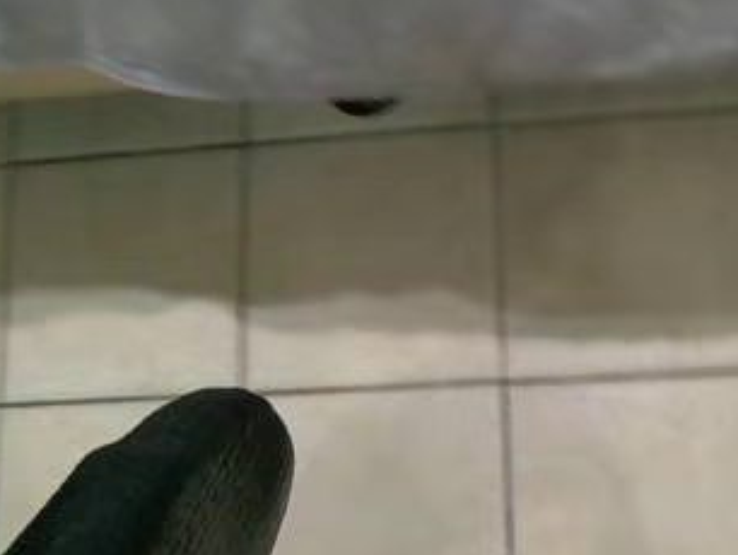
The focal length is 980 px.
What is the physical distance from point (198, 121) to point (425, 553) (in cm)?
36.7

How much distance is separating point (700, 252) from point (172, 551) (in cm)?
62.4

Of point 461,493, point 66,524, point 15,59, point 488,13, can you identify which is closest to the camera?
point 66,524

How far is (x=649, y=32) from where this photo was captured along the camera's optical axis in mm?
388

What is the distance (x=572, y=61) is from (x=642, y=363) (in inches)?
11.56

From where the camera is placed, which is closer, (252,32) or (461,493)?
(252,32)

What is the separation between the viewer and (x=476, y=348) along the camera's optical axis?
679mm

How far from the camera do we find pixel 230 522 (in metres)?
0.09

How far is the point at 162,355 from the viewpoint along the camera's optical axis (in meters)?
0.74

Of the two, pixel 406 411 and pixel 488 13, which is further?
pixel 406 411

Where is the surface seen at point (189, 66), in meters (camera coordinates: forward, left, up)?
(0.460, 0.079, 0.093)

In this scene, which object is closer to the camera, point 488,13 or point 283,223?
point 488,13

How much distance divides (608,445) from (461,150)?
0.23 metres

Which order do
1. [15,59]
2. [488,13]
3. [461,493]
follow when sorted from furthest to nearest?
[461,493] → [15,59] → [488,13]

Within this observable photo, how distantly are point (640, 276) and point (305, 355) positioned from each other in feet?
0.80

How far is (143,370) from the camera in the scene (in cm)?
74.4

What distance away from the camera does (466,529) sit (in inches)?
25.75

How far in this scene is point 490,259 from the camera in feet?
2.26

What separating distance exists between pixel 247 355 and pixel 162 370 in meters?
0.07

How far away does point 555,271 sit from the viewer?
673mm

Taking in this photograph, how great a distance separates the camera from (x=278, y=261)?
73.2 centimetres

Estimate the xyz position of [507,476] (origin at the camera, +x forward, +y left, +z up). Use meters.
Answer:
(0.655, -0.094, -0.137)

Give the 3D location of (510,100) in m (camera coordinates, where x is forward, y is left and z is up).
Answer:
(0.706, -0.102, 0.127)
